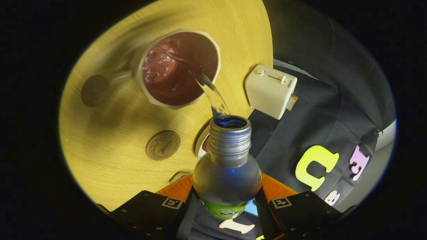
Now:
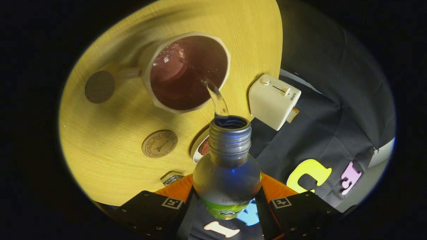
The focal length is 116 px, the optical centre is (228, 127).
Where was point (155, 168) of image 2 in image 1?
[162, 171]
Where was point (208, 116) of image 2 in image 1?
[207, 112]
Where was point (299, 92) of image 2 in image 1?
[295, 78]
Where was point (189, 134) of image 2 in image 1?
[191, 132]
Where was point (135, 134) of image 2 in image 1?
[137, 138]
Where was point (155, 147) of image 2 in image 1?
[159, 149]
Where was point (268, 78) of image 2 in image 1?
[262, 68]
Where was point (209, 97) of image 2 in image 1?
[204, 91]
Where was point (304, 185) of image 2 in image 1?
[313, 172]
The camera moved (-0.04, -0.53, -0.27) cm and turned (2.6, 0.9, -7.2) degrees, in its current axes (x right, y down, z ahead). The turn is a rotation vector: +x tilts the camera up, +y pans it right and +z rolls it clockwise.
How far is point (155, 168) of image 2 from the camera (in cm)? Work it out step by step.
Match in image 1: (162, 171)
Lens distortion: too large to triangulate
Estimated depth ≈ 24.8 cm
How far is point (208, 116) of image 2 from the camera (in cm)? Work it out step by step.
Match in image 1: (207, 112)
Lens distortion: small
Corrected for the turn = (207, 112) rotated by (-2.6, -0.9, 7.2) degrees = (207, 115)
Shift in x = 207 − 208 = -1 px, too small to triangulate
Estimated depth ≈ 30.4 cm
